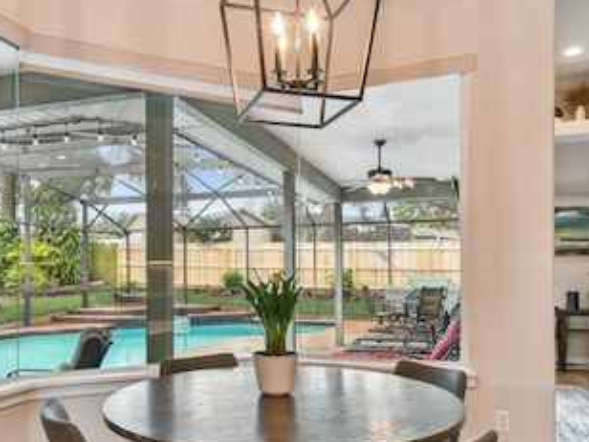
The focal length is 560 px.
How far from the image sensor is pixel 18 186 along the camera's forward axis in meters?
3.09

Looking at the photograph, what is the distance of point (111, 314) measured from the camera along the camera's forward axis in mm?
3306

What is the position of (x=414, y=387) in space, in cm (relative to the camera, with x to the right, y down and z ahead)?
(48, 67, 221)

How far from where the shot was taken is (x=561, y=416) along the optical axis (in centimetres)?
482

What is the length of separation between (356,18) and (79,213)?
6.97 feet

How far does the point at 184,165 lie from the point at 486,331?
2.10m

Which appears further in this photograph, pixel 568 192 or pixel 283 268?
pixel 568 192

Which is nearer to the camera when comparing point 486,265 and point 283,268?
point 486,265

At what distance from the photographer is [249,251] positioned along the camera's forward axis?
380 centimetres

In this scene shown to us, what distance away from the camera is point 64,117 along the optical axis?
3207 millimetres

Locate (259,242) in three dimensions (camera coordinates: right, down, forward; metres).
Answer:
(-0.25, 0.16, 3.85)

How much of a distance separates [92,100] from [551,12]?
260 centimetres

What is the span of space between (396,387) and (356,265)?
6.76 feet

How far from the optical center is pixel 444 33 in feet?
11.4

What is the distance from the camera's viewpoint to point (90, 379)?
2.87 meters

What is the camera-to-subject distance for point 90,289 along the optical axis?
329cm

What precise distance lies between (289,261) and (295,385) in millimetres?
1751

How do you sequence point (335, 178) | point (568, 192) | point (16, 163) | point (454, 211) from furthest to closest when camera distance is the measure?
1. point (568, 192)
2. point (335, 178)
3. point (454, 211)
4. point (16, 163)

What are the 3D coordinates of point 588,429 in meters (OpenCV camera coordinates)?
(2.31, 1.66, 4.40)

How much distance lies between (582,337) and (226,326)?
544 cm

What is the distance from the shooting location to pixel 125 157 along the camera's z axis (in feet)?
11.2

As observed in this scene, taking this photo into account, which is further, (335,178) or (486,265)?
(335,178)

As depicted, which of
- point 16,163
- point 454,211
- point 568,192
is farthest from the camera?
point 568,192
